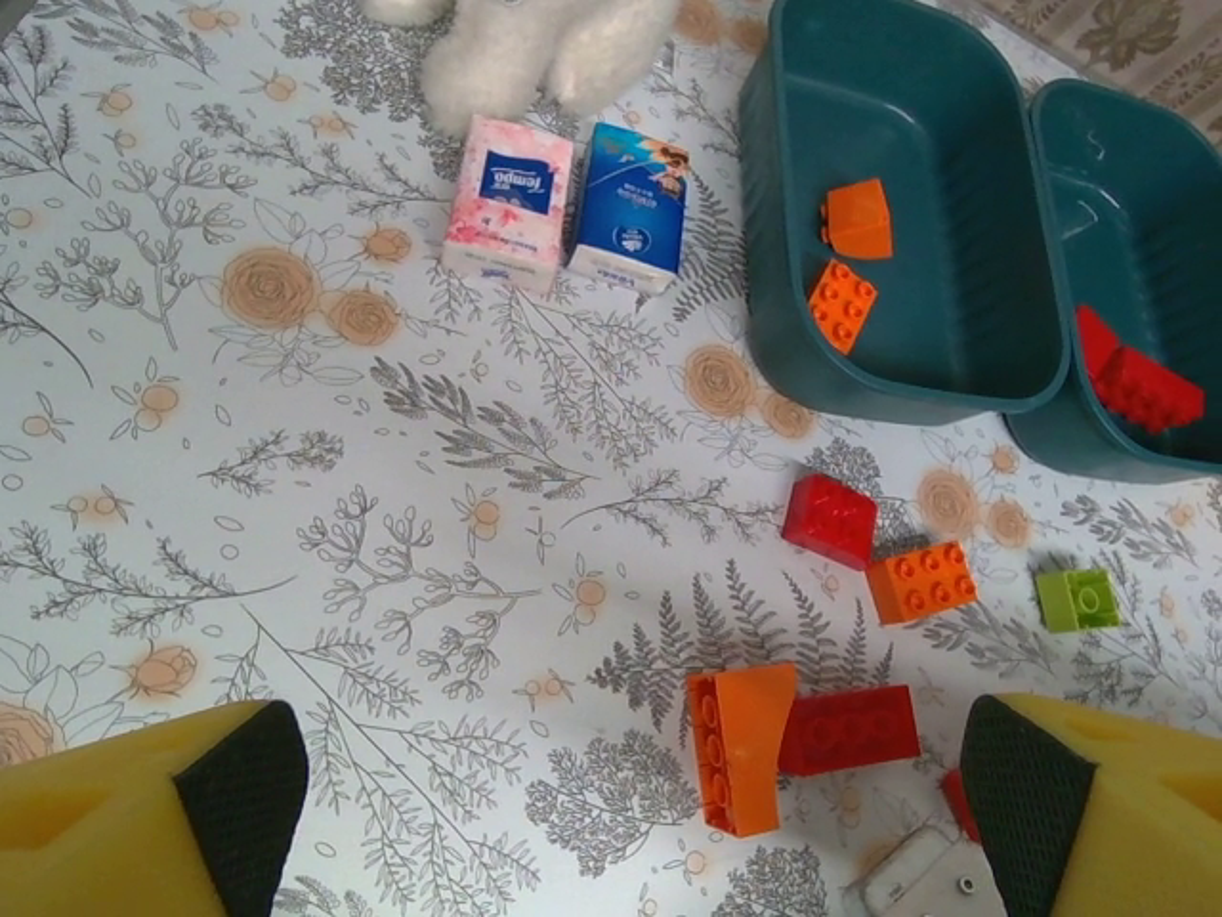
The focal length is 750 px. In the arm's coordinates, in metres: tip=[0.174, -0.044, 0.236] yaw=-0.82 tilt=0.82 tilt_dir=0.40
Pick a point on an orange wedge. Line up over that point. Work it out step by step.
Orange wedge: pixel (739, 746)
Where the gripper would land: (435, 708)
Error right in the image ≈ 0.118 m
Error up in the image ≈ -0.017 m
Image right, in the arm's axes = (cos(yaw), sin(yaw)) = (cos(-0.82), sin(-0.82)) = (0.682, -0.731)
Image up, in the arm's axes = (-sin(yaw), cos(yaw)) = (0.731, 0.682)
Move = error right * image right + error up * image up = 0.118 * (0.682, -0.731) + (-0.017) * (0.731, 0.682) = (0.068, -0.098) m
Goal = tip + move = (0.174, -0.044) + (0.068, -0.098) = (0.242, -0.142) m
Distance to move = sqrt(0.068^2 + (-0.098)^2) = 0.119 m
Lined up to begin with (within 0.02 m)? 0.119 >= 0.02, so no
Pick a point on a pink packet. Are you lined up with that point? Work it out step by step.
Pink packet: pixel (508, 186)
Where the gripper would land: (435, 708)
Error right in the image ≈ 0.017 m
Error up in the image ≈ 0.229 m
Image right, in the arm's axes = (cos(yaw), sin(yaw)) = (cos(-0.82), sin(-0.82)) = (0.682, -0.731)
Image up, in the arm's axes = (-sin(yaw), cos(yaw)) = (0.731, 0.682)
Move = error right * image right + error up * image up = 0.017 * (0.682, -0.731) + 0.229 * (0.731, 0.682) = (0.179, 0.144) m
Goal = tip + move = (0.174, -0.044) + (0.179, 0.144) = (0.353, 0.100) m
Distance to move = sqrt(0.179^2 + 0.144^2) = 0.230 m
Lined up (within 0.02 m)? 0.230 >= 0.02, so no
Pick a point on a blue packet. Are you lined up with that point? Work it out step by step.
Blue packet: pixel (632, 191)
Where the gripper would land: (435, 708)
Error right in the image ≈ 0.078 m
Error up in the image ≈ 0.239 m
Image right, in the arm's axes = (cos(yaw), sin(yaw)) = (cos(-0.82), sin(-0.82)) = (0.682, -0.731)
Image up, in the arm's axes = (-sin(yaw), cos(yaw)) = (0.731, 0.682)
Move = error right * image right + error up * image up = 0.078 * (0.682, -0.731) + 0.239 * (0.731, 0.682) = (0.228, 0.106) m
Goal = tip + move = (0.174, -0.044) + (0.228, 0.106) = (0.402, 0.062) m
Distance to move = sqrt(0.228^2 + 0.106^2) = 0.251 m
Lined up (within 0.02 m)? 0.251 >= 0.02, so no
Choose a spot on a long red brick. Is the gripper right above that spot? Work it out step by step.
Long red brick: pixel (848, 728)
Where the gripper would land: (435, 708)
Error right in the image ≈ 0.174 m
Error up in the image ≈ -0.012 m
Image right, in the arm's axes = (cos(yaw), sin(yaw)) = (cos(-0.82), sin(-0.82)) = (0.682, -0.731)
Image up, in the arm's axes = (-sin(yaw), cos(yaw)) = (0.731, 0.682)
Move = error right * image right + error up * image up = 0.174 * (0.682, -0.731) + (-0.012) * (0.731, 0.682) = (0.110, -0.135) m
Goal = tip + move = (0.174, -0.044) + (0.110, -0.135) = (0.284, -0.179) m
Distance to move = sqrt(0.110^2 + (-0.135)^2) = 0.174 m
Lined up (within 0.02 m)? 0.174 >= 0.02, so no
